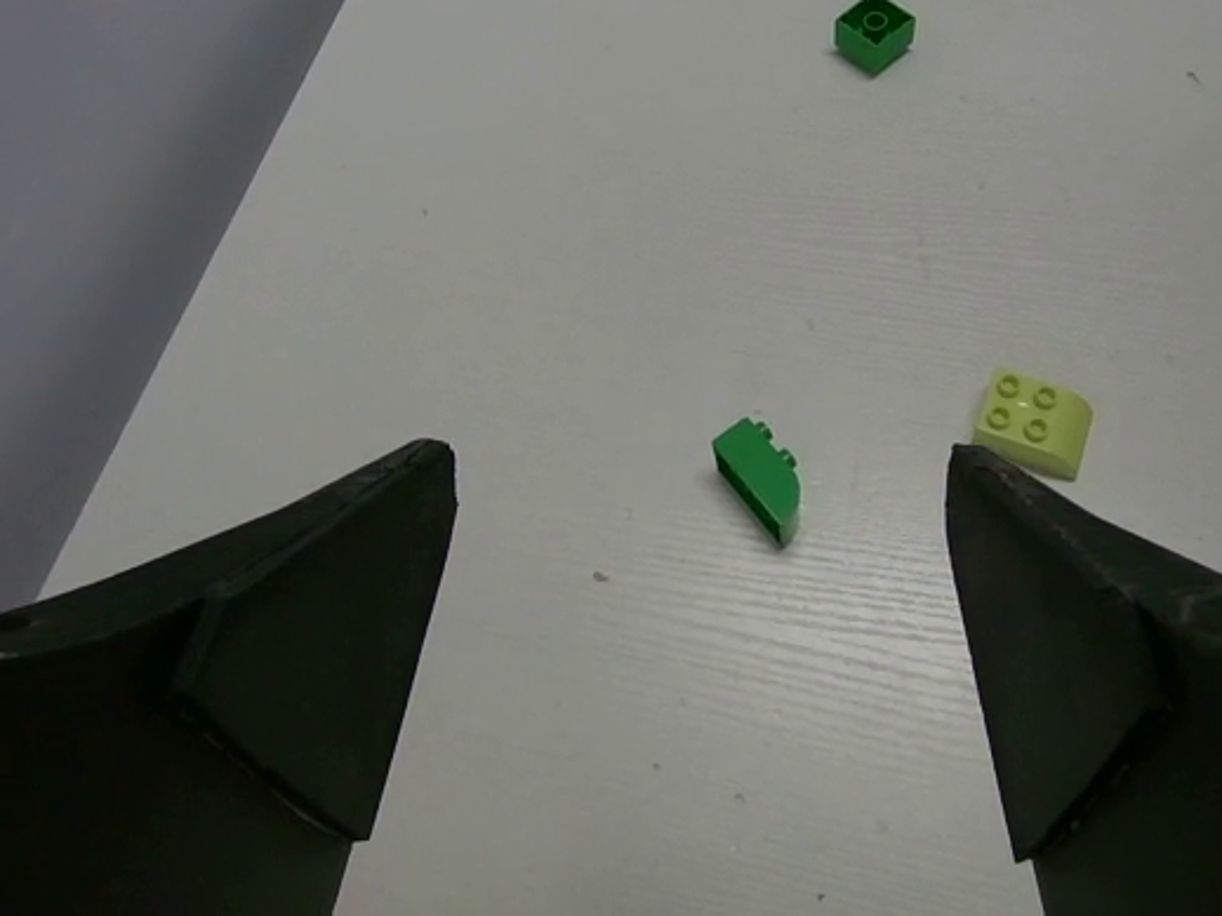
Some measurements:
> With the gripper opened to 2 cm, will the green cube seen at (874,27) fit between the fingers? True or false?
false
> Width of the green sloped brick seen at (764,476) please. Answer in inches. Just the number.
1.1
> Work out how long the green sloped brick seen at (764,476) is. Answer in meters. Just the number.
0.048
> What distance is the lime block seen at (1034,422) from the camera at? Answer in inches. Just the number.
15.5
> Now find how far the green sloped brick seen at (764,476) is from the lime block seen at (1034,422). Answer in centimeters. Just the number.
11.9
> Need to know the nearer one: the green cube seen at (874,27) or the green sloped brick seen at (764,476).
green sloped brick
